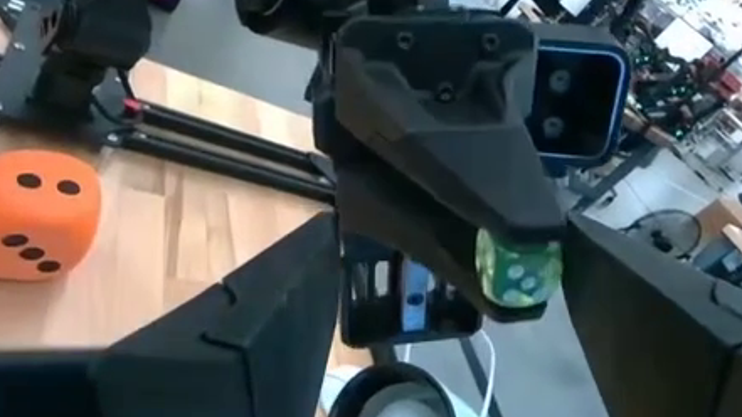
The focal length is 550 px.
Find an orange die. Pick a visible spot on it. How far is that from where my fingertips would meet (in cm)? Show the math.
Where the fingertips would meet: pixel (457, 240), depth ≈ 10.9 cm
Orange die: pixel (34, 219), depth ≈ 42.0 cm
Forward = object depth − fingertip depth = 42.0 − 10.9 = 31.1 cm
Right of the fingertips ≈ -29.8 cm
Down from the fingertips ≈ 3.8 cm
Total distance = √(forward² + right² + down²) = √(31.1² + (-29.8)² + 3.8²) = 43.2 cm
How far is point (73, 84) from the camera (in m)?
0.57
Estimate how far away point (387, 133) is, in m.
0.14
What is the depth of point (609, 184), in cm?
397.4
